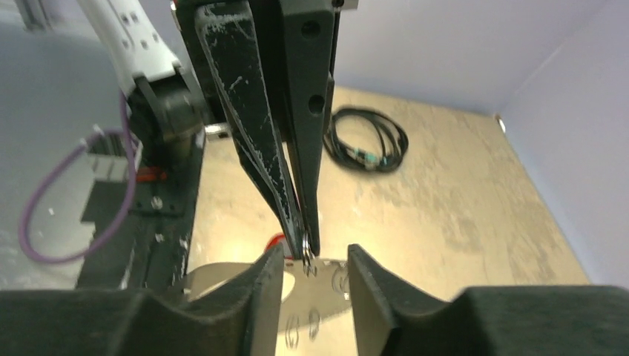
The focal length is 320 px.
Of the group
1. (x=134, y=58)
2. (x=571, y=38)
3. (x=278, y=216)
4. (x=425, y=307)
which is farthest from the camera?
(x=571, y=38)

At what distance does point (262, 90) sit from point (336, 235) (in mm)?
380

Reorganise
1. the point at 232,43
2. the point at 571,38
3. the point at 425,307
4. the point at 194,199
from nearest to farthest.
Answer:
the point at 425,307, the point at 232,43, the point at 194,199, the point at 571,38

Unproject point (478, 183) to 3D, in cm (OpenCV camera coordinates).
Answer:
(32.8, 0.3, 66.9)

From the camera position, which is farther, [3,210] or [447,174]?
[447,174]

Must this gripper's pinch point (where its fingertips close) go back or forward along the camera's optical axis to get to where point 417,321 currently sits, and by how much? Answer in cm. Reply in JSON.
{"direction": "back", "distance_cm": 10.2}

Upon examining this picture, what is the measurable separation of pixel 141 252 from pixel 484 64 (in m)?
0.79

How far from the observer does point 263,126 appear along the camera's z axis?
0.14m

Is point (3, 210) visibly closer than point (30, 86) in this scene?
Yes

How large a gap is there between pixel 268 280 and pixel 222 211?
38.1cm

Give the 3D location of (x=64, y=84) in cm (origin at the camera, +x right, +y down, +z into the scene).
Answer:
(-40.4, -15.5, 50.1)

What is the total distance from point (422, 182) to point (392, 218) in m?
0.12

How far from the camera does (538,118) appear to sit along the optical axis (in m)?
0.76

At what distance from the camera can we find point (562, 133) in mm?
706

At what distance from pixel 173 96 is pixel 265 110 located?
276 mm

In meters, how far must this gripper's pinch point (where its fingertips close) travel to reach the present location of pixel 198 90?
0.31

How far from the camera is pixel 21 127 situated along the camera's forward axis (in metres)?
0.44

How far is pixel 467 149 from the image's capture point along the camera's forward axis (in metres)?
0.73

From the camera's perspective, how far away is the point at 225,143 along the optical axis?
1.755 ft

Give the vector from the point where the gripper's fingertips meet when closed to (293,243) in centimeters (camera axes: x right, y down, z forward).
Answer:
(-1.2, 0.5, 1.7)

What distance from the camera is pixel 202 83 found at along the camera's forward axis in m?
0.15

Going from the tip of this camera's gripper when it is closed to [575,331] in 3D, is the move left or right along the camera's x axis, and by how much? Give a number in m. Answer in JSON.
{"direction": "right", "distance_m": 0.027}

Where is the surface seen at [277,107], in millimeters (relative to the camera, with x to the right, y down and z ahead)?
(-21, -37, 161)

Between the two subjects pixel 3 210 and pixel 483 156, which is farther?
pixel 483 156

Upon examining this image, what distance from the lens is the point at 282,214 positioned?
16.1 centimetres

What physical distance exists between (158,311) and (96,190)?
466 millimetres

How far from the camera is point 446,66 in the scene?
744 millimetres
